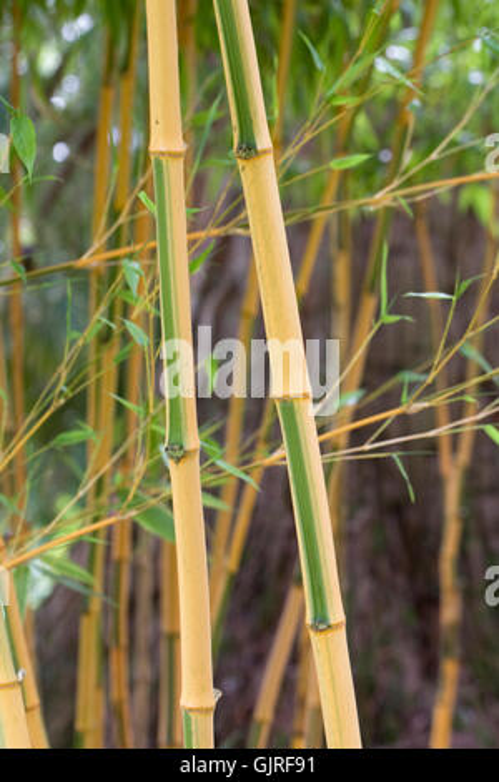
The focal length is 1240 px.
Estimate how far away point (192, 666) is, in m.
0.979
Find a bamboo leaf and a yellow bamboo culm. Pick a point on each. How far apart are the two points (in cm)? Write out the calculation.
Bamboo leaf: pixel (24, 140), depth ≈ 100.9 cm
Yellow bamboo culm: pixel (168, 653), depth ≈ 167.2 cm
Offset in the image plane ≈ 56.3 cm
Depth offset = 167.2 - 100.9 = 66.3 cm
Distance = sqrt(offset in the image plane^2 + depth offset^2) = sqrt(56.3^2 + 66.3^2) = 87.0 cm
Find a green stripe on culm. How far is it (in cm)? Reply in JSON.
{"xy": [167, 301], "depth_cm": 96.1}
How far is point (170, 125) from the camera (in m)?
0.975
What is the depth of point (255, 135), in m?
0.957
